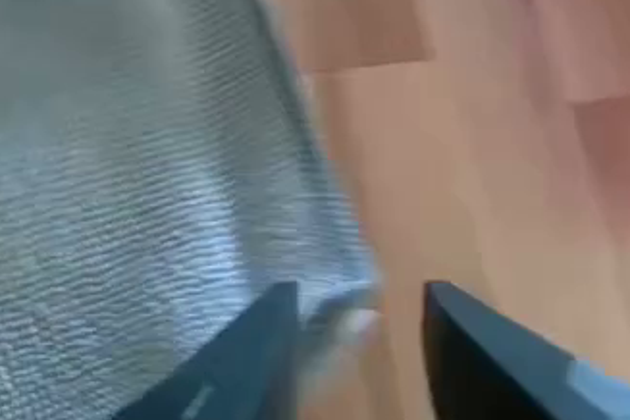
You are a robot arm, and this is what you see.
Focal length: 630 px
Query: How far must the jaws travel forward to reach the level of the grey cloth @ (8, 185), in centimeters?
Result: 4cm.
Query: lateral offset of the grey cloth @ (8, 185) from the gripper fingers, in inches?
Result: 3in left.
